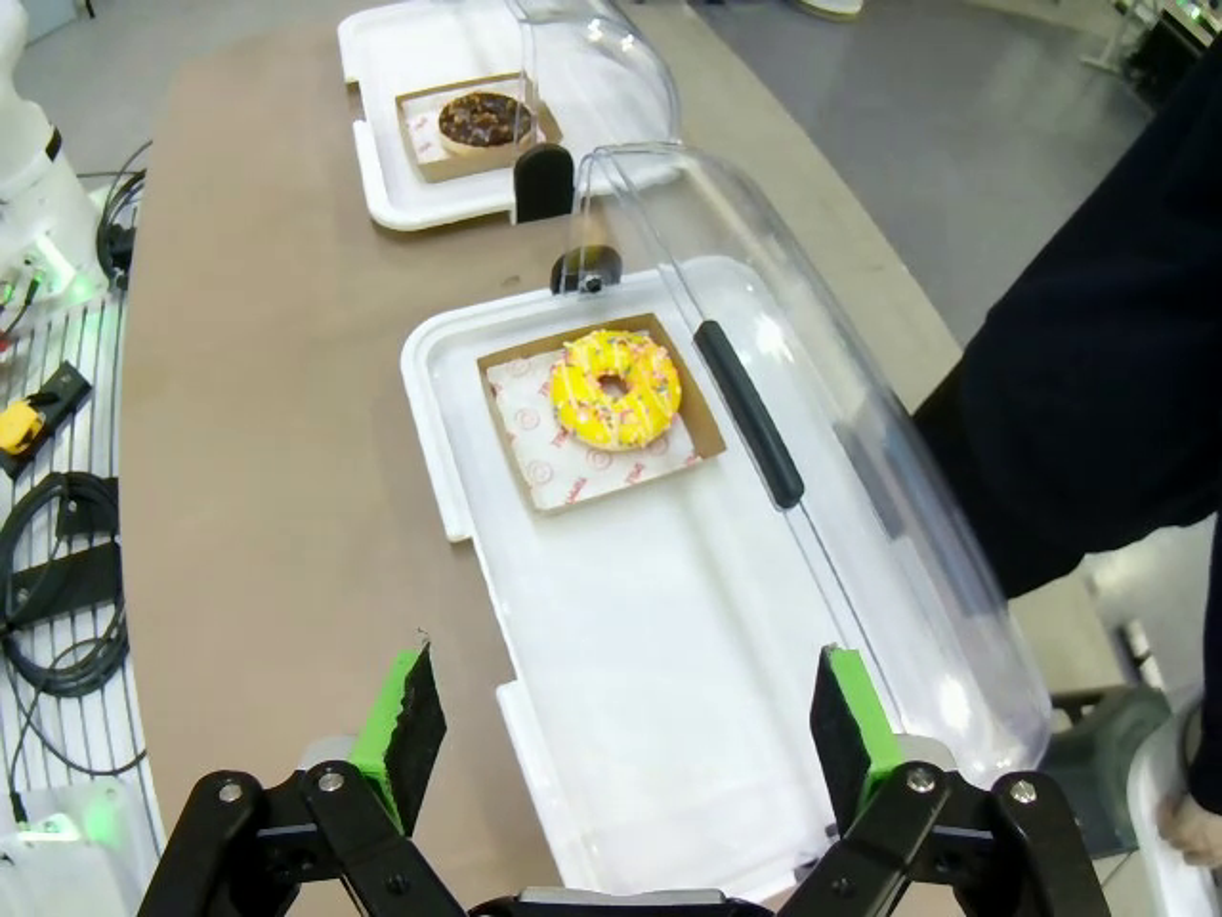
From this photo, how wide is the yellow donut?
9.3 cm
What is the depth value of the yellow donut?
48.0 cm
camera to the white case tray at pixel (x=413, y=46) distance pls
71.1 cm
